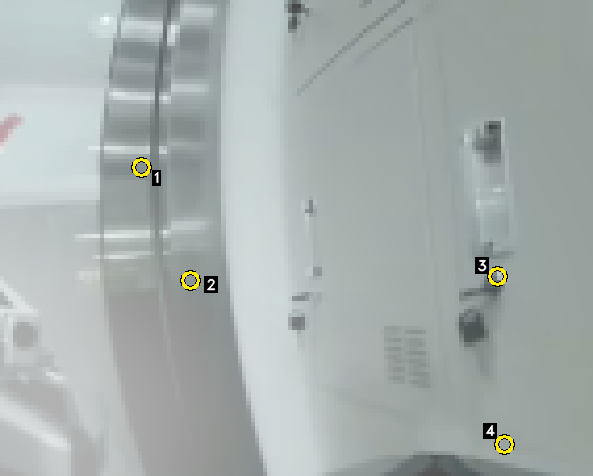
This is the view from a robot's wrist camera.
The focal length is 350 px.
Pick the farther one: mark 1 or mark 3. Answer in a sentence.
My answer is mark 1.
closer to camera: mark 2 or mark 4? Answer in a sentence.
Mark 4 is closest.
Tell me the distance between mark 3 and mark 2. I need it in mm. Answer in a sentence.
I get 417 mm.
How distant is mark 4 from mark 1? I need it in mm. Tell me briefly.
Approximately 559 mm.
